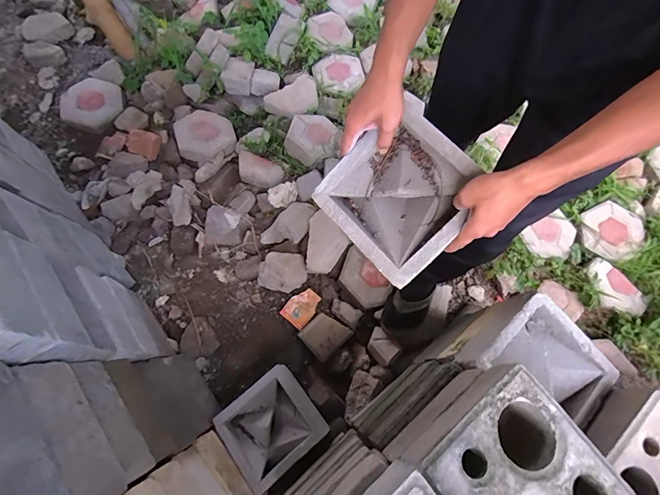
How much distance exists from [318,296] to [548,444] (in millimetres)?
713

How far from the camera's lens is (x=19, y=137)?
1.17 meters

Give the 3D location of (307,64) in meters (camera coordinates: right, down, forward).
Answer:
(-0.089, -0.750, 1.433)

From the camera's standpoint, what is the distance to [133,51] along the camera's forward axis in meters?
1.45

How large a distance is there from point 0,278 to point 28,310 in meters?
0.05

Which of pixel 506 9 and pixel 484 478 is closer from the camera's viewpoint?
pixel 484 478

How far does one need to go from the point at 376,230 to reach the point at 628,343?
3.361 ft

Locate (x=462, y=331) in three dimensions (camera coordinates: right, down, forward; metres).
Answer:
(0.317, 0.198, 0.852)

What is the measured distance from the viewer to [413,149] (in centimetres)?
53.9

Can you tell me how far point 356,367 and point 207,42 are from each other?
1298mm

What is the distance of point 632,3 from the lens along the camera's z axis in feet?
1.22

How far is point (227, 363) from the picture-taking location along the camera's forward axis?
40.72 inches

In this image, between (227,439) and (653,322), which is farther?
(653,322)

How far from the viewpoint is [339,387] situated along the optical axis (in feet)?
3.27

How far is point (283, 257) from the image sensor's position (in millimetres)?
1084

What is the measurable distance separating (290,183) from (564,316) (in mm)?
879

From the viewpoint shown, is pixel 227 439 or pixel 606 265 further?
pixel 606 265

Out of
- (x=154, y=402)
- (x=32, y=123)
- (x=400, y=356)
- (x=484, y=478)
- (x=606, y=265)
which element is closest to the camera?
(x=484, y=478)

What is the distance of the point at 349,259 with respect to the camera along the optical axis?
3.559 ft

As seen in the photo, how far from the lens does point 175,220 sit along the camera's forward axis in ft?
3.84

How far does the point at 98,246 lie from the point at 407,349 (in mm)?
894

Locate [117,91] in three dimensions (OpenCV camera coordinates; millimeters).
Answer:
(-769, -569, 1305)

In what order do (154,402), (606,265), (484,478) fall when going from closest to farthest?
(484,478) → (154,402) → (606,265)
